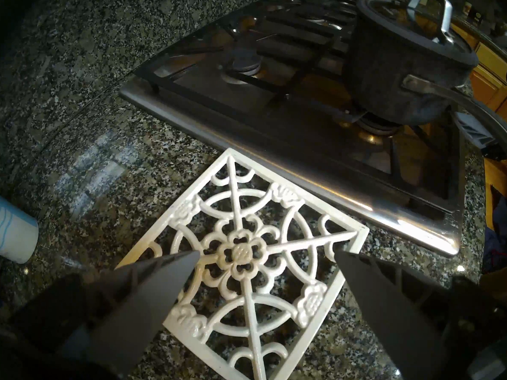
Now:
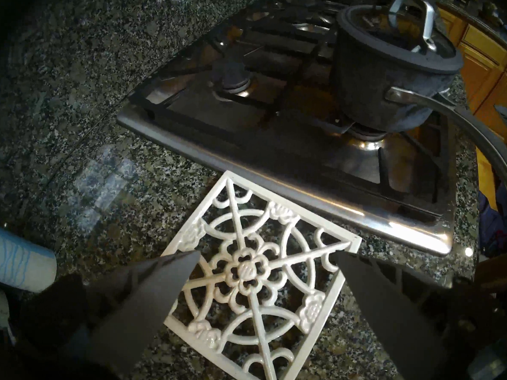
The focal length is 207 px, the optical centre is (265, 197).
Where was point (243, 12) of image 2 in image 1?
[258, 4]
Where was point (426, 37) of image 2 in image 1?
[444, 30]
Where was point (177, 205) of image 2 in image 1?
[172, 181]
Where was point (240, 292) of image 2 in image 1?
[232, 276]
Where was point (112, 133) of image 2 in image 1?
[112, 106]
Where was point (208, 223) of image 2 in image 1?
[204, 200]
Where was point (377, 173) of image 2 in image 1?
[388, 164]
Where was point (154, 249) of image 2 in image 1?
[142, 225]
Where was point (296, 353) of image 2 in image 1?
[291, 350]
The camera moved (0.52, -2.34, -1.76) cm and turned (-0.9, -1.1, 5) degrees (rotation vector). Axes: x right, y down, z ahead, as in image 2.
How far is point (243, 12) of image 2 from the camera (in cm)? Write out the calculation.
Same point in image 1: (258, 4)
Lens distortion: too large to triangulate
Estimated depth: about 43.4 cm
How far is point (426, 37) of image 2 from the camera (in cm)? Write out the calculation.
Same point in image 1: (444, 30)
Lens distortion: too large to triangulate
Estimated depth: about 15.6 cm
